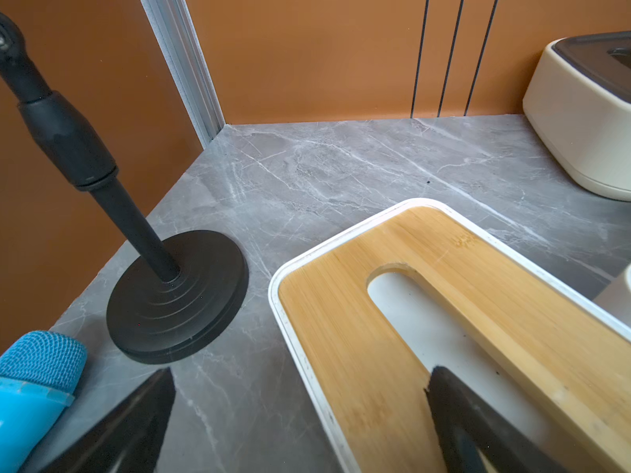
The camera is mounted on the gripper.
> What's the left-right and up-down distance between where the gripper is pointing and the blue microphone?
0.158 meters left and 0.056 meters down
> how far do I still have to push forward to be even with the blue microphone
0.030 meters
